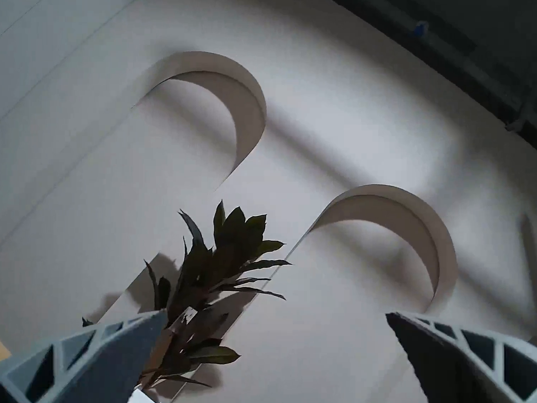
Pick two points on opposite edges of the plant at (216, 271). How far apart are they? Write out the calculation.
True span ≈ 71.3 cm
Edge pixels: (211, 363), (221, 201)
Span in the image = √((221 − 211)² + (363 − 201)²) = 162 px
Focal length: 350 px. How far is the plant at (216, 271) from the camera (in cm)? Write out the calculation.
Distance from the camera = focal length × true span ÷ span in the image = 350 × 71.3 ÷ 162 = 154.0 cm
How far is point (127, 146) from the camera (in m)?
1.96
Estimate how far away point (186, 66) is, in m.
2.06
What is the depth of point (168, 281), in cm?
161.0
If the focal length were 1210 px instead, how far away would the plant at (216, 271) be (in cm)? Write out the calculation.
Distance from the camera = focal length × true span ÷ span in the image = 1210 × 71.3 ÷ 162 = 532.5 cm
